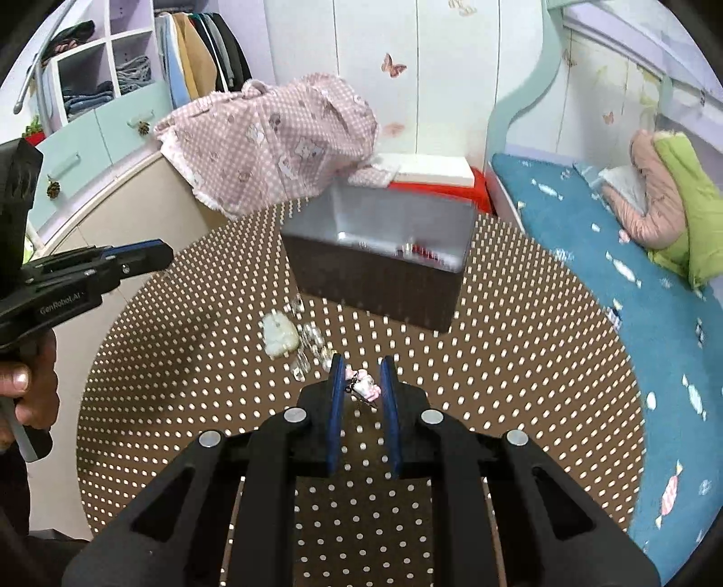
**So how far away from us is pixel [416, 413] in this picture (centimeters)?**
8.0 cm

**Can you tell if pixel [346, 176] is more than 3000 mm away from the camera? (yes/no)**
No

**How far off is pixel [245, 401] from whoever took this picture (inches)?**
7.3 in

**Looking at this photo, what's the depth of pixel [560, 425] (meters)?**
0.146 m

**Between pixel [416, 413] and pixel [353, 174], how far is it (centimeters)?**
124.1 cm

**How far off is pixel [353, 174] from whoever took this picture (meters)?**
1.178 m

